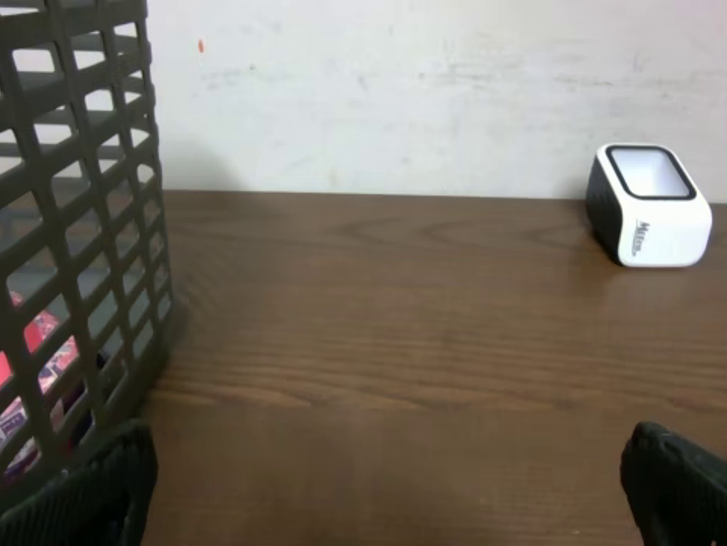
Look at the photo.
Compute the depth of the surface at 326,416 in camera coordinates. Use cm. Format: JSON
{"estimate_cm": 32}

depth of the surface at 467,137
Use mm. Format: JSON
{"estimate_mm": 561}

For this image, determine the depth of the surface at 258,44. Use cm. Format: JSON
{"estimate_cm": 53}

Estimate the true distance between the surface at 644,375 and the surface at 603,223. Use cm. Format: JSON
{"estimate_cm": 20}

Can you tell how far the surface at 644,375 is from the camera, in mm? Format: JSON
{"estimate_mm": 342}

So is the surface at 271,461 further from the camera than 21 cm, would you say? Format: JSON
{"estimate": true}

